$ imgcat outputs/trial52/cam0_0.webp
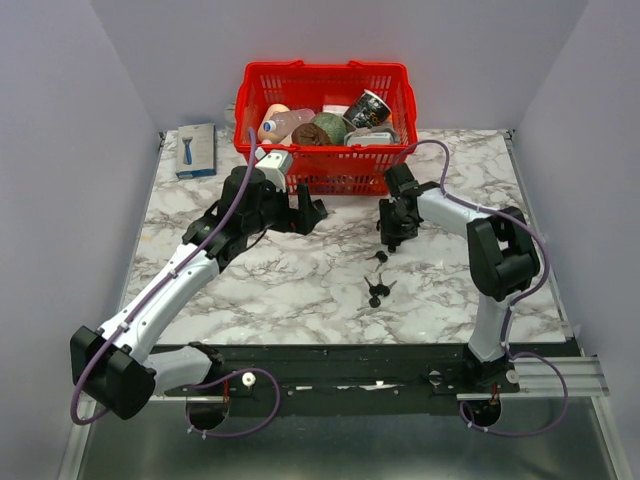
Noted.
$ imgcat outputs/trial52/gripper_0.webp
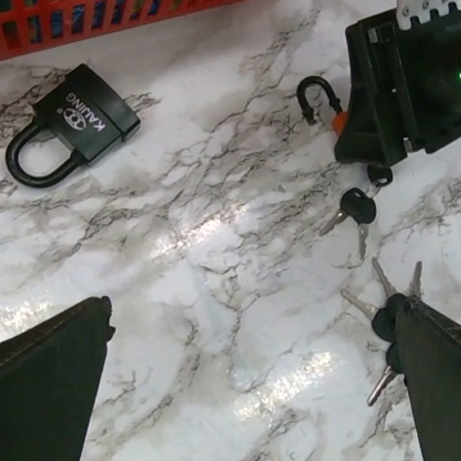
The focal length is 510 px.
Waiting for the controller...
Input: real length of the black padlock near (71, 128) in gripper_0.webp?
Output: 3.5 inches
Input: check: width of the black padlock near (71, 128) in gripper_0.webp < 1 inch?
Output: Nope
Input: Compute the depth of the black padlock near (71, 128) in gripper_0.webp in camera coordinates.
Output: 13.2 inches
